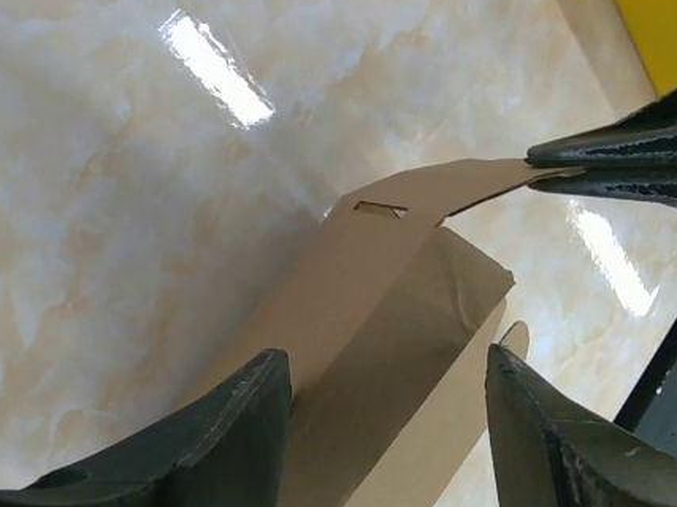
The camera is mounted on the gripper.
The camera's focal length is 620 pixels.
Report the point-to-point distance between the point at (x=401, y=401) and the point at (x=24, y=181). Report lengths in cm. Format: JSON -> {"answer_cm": 13.3}
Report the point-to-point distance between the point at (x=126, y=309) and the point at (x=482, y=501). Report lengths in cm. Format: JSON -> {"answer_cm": 20.7}
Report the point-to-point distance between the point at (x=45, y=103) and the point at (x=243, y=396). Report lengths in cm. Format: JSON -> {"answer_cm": 13.3}
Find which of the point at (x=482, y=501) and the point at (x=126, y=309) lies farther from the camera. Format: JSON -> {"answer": "point at (x=482, y=501)"}
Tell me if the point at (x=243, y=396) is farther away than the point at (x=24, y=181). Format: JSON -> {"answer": false}
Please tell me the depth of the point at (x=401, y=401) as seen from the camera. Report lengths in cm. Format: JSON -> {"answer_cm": 15.3}
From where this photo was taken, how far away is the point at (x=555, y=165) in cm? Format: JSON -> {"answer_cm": 17.2}
